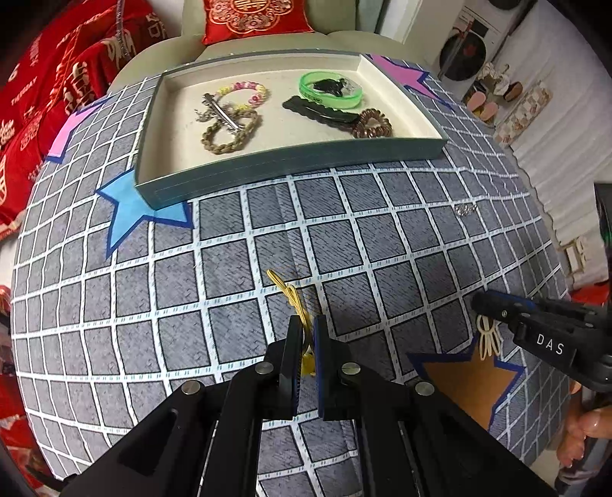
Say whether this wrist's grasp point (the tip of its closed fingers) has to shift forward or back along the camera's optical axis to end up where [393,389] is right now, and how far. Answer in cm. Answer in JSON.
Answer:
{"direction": "back", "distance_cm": 6.5}

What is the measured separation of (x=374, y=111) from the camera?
20.9 cm

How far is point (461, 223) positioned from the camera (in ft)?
0.647

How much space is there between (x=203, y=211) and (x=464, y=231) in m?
0.236

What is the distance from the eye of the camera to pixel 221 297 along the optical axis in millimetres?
146

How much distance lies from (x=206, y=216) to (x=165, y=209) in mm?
40

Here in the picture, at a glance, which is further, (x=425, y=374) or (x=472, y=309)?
(x=472, y=309)

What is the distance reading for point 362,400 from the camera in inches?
2.40

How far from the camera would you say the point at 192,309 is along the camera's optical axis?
0.141m

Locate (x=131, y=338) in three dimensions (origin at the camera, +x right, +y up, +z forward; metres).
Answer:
(-0.125, -0.054, 0.125)

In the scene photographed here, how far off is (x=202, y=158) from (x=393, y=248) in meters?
0.179

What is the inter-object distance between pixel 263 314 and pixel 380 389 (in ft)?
0.317

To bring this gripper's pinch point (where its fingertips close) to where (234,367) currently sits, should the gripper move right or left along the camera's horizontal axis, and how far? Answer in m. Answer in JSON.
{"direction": "left", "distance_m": 0.046}

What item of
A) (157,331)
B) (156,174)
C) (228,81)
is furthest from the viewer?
(228,81)

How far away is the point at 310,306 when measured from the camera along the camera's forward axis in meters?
0.152

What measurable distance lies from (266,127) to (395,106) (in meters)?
0.174

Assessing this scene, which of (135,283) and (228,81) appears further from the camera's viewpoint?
(228,81)

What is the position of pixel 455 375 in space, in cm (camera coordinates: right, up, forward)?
(11.8, -9.2, 14.7)

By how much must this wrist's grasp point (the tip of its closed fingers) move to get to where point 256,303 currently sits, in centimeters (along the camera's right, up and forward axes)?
(-3.3, 0.7, 1.8)

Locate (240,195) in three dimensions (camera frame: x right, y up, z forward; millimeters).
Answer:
(-53, 52, 175)

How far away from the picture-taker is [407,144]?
0.185m

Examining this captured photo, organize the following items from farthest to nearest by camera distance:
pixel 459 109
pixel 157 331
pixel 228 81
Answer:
1. pixel 459 109
2. pixel 228 81
3. pixel 157 331

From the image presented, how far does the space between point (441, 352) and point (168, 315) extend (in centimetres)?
20.1

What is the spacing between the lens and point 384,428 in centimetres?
4.9

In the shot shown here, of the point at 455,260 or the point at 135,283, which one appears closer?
the point at 135,283

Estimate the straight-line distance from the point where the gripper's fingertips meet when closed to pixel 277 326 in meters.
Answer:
0.025

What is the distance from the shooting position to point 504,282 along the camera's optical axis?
184 mm
